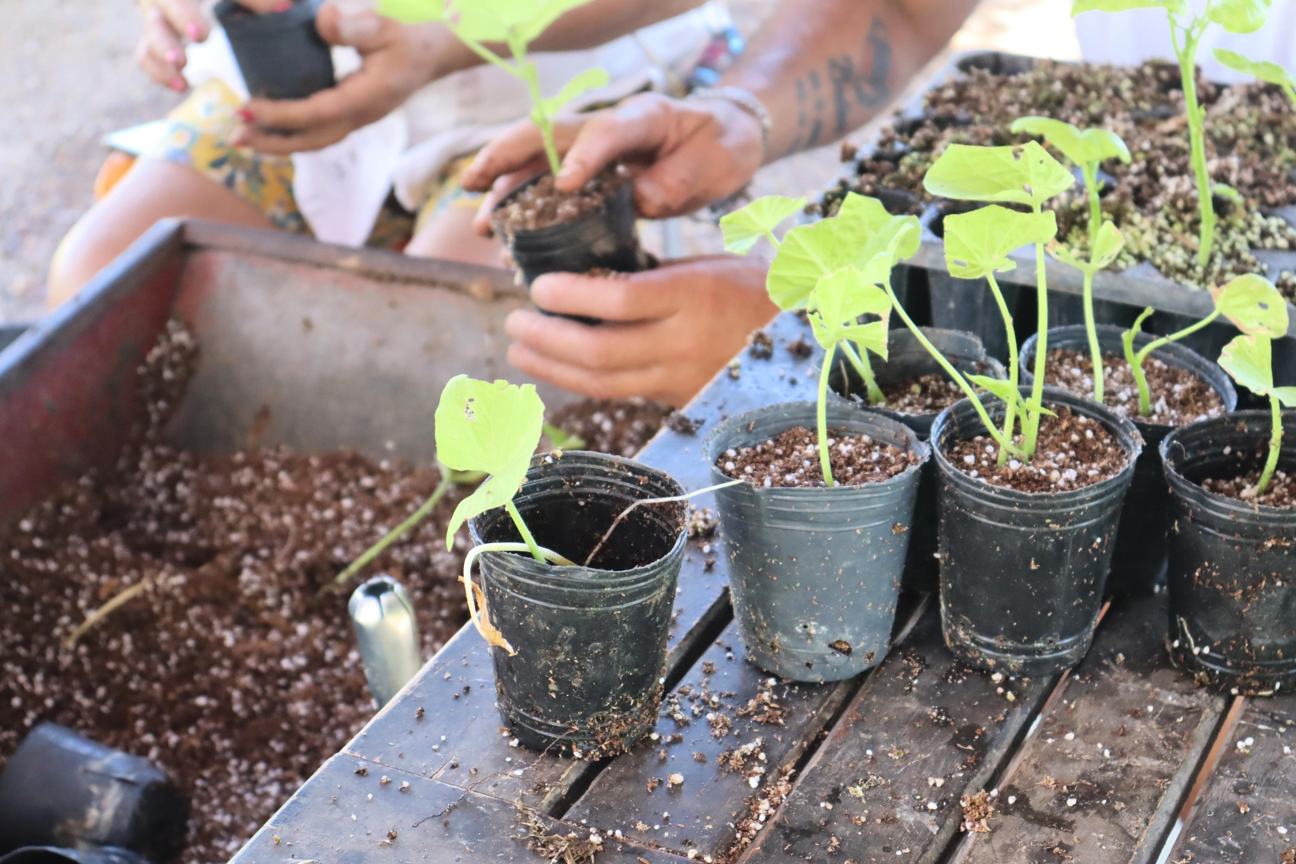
(1) Of the white seedling root @ x=652, y=502 and the metal nozzle, which has the smaller depth?
Solution: the white seedling root
(2) In three-dimensional space, how far apart are the white seedling root @ x=652, y=502 and the metal nozzle @ x=385, y=635 in millimeters?
Solution: 233 mm
(3) In this picture, how far from the camera is the seedling with two leaves @ x=993, y=248 in millimeters?
Solution: 671 mm
(4) How far back from the lens is the surface at x=602, y=639 in millimeters?
Solution: 666 mm
